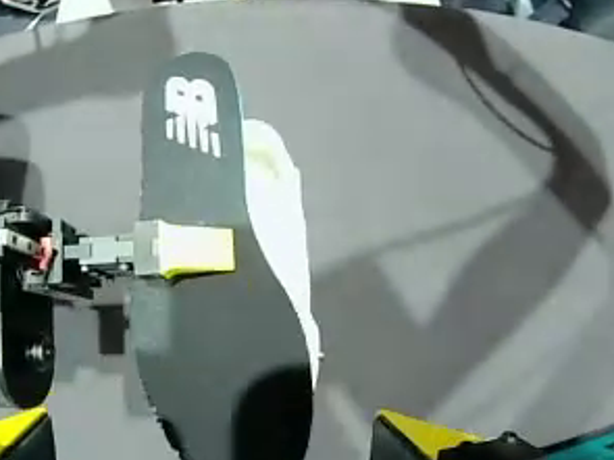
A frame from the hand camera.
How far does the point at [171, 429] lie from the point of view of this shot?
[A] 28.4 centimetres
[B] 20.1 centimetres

[B]

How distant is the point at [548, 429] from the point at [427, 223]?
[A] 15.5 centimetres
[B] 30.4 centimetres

[B]

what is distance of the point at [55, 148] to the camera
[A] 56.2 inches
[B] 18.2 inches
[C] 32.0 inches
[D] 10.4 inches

[B]

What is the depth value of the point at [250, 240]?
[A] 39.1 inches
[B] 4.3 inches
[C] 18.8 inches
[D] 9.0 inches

[D]

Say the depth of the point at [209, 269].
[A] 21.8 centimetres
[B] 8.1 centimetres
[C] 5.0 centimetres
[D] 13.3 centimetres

[A]

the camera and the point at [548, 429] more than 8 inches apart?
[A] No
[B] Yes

[B]

